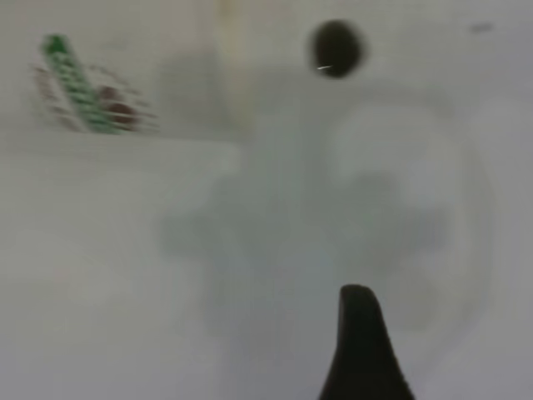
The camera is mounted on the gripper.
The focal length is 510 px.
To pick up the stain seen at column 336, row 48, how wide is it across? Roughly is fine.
31 millimeters.
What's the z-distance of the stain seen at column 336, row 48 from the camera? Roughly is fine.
284 millimeters.
